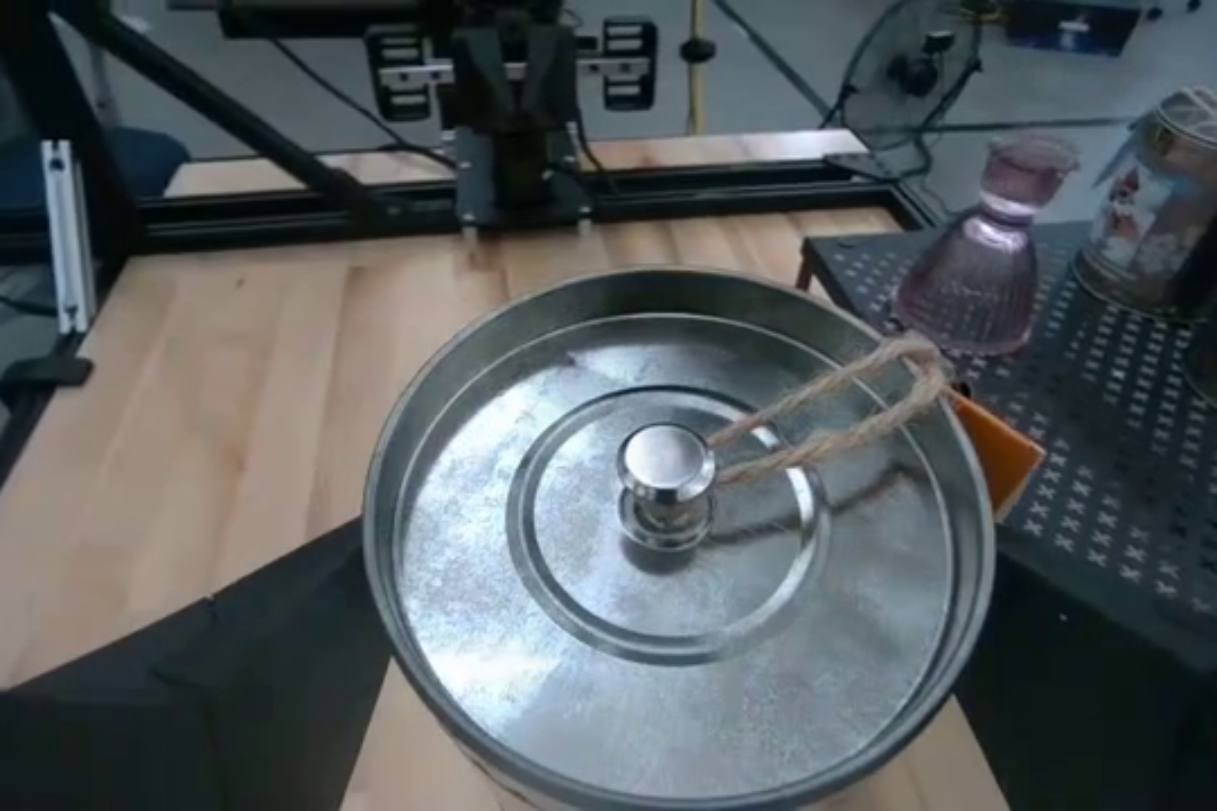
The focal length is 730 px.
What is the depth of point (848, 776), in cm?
7.5
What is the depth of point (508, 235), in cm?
69.0
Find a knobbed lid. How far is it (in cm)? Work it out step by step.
Pixel: (683, 638)
Edges: (366, 539), (990, 539)
Apparent size = 990 - 366 = 624 px
Physical size ≈ 7.7 cm
Depth = focal length * physical size / apparent size = 730 * 7.7 / 624 = 9.0 cm
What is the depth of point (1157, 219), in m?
0.355
